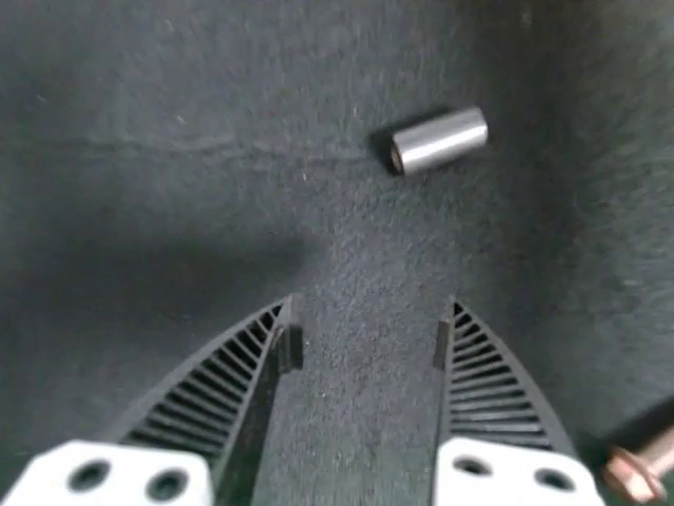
(1) Looking at this photo, what's the depth of the sleeve located at (440,140)?
Solution: 0.180 m
(2) Let me know the depth of the surface at (559,60).
Solution: 0.199 m
(3) Depth estimate for the surface at (191,407), please.
Solution: 0.091 m
(4) What's the distance to the surface at (356,267) from the camera position?
Solution: 0.186 m
